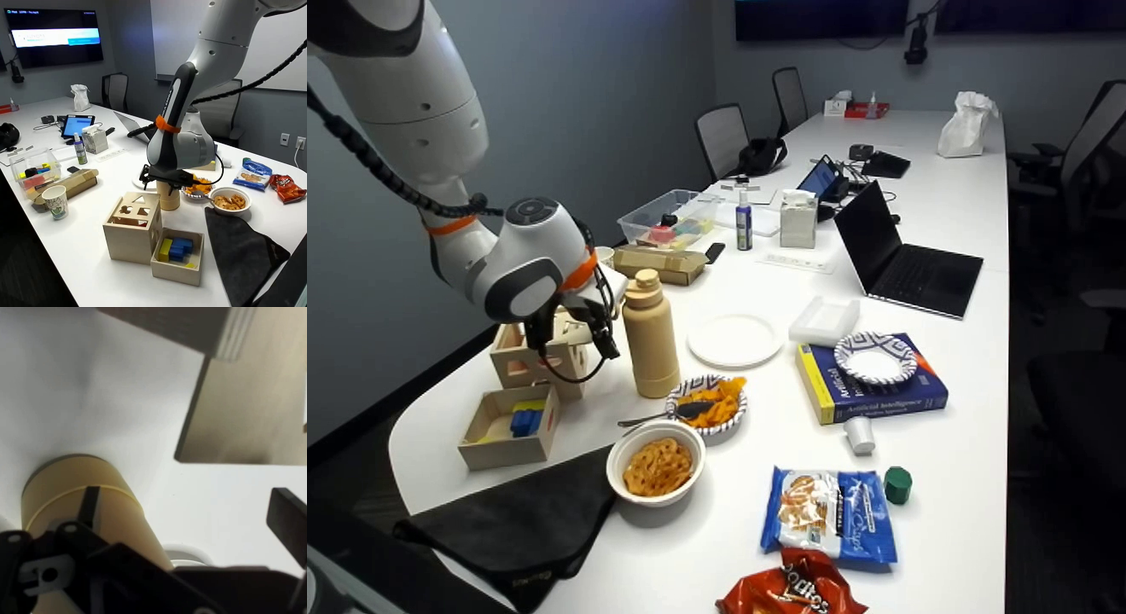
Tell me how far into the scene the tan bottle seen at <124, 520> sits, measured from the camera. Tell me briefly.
Maybe 0.198 m.

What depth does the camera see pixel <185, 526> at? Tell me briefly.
Estimated at 0.358 m.

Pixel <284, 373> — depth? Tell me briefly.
It's roughly 0.128 m from the lens.

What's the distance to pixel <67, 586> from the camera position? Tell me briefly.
Roughly 0.113 m from the viewpoint.

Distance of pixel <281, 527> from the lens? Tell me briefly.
It's about 0.152 m away.

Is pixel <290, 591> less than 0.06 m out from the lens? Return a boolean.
False

